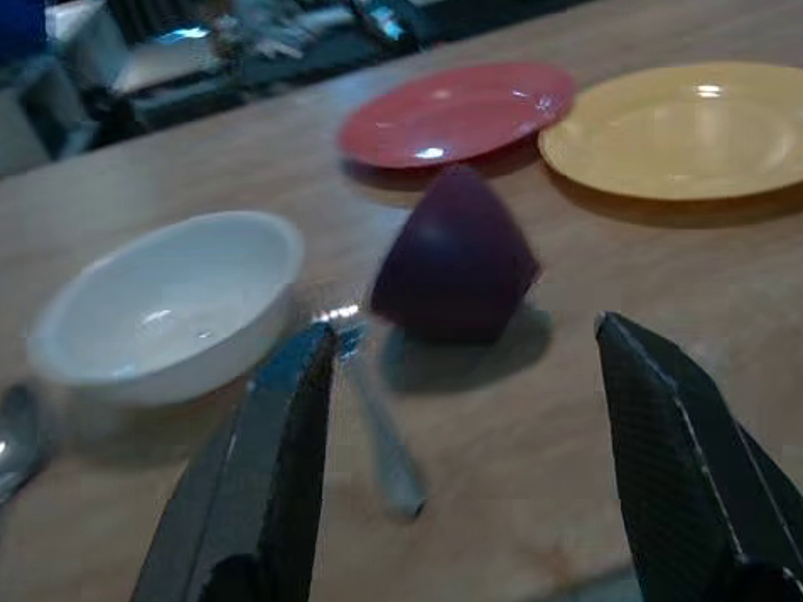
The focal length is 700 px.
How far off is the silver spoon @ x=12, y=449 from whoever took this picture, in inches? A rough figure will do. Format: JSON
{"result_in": 15}
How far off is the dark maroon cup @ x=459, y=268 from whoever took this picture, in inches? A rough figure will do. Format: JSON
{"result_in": 13}
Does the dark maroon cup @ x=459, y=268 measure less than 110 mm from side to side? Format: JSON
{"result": true}
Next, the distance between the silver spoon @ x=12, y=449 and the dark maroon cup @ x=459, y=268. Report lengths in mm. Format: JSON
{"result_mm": 260}
